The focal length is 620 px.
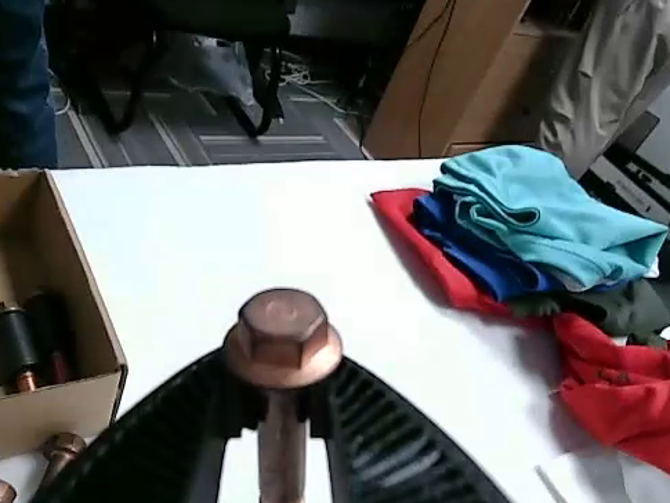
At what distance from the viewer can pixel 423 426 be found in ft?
0.337

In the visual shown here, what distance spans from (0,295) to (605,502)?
0.386m

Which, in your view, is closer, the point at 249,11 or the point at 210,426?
the point at 210,426

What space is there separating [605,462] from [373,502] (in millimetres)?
396

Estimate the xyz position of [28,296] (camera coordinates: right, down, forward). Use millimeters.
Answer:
(-178, 26, 355)

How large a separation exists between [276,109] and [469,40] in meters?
0.728

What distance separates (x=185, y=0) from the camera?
179.6cm

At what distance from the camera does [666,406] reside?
39.4 cm

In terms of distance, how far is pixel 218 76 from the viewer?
2.445 m

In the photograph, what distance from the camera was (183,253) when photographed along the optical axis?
435 millimetres

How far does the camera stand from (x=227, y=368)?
0.379 ft

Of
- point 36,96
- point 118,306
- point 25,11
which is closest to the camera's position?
point 118,306

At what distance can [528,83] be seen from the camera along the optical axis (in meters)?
2.206

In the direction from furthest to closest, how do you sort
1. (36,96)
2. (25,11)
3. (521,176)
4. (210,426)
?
(36,96) > (25,11) > (521,176) > (210,426)

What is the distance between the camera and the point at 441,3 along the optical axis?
214.1cm

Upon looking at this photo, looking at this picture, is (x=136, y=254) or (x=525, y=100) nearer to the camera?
(x=136, y=254)

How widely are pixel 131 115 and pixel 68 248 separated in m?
1.660

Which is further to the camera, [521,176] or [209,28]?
[209,28]

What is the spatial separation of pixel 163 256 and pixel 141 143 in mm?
1597

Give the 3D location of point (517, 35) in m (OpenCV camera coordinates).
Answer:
(0.569, -0.676, 1.986)

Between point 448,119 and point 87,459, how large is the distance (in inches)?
86.22

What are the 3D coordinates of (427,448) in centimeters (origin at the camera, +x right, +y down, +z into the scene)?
(1.4, 3.0, 9.7)

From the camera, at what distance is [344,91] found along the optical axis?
277.6cm
